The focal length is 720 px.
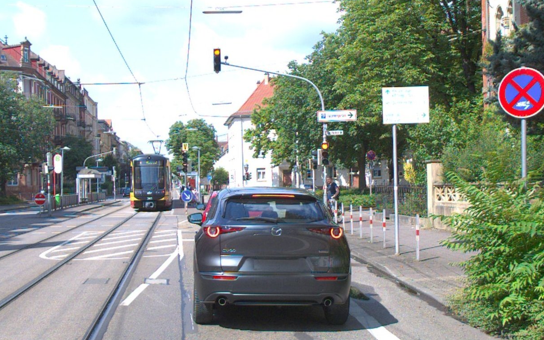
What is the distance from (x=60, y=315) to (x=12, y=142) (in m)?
65.4

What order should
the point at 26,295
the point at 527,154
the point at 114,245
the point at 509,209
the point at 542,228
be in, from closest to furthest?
the point at 509,209
the point at 542,228
the point at 26,295
the point at 527,154
the point at 114,245

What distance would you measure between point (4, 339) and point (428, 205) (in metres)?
18.3

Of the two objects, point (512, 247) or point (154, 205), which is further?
point (154, 205)

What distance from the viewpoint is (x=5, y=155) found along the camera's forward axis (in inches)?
2524

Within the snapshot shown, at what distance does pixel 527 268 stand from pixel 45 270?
9.07 m

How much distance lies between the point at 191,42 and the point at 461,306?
13.1 metres

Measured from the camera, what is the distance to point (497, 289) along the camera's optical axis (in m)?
7.84

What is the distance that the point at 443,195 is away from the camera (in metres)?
22.2

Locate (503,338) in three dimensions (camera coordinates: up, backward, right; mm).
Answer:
(-1715, -7788, 2468)

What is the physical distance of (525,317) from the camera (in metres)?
7.71

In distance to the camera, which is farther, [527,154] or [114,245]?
[114,245]

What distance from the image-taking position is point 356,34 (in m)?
38.2

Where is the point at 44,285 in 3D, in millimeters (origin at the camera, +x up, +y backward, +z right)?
(-1757, -11348, -3625)

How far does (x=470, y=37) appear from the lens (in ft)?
129

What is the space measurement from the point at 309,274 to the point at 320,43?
40501mm

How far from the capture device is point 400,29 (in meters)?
33.1

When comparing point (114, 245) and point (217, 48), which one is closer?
point (114, 245)

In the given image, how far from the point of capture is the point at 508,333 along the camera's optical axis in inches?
303

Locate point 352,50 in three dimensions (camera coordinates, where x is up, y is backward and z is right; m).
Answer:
(5.58, -35.82, 3.92)

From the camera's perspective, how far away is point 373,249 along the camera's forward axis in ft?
56.6

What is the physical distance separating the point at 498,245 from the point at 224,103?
54312 mm

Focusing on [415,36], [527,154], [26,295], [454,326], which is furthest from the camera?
[415,36]
